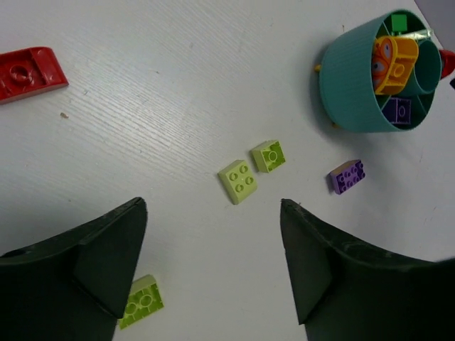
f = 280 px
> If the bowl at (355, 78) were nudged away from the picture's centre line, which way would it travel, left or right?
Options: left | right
right
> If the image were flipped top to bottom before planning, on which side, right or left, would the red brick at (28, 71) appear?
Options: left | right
left
